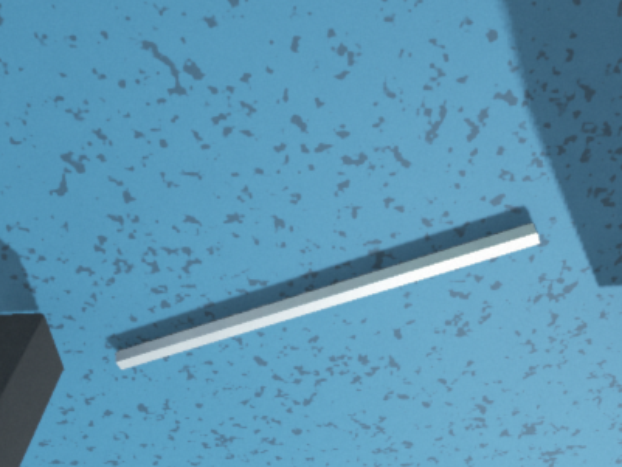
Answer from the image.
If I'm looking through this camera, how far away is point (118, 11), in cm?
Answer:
~8.0 centimeters
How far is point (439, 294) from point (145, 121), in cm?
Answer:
~5.0 centimeters
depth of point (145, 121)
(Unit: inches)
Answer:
~3.4 inches
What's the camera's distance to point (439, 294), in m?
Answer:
~0.102 meters
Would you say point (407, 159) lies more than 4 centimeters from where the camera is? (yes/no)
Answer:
yes
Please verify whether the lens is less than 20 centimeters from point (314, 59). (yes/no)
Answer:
yes
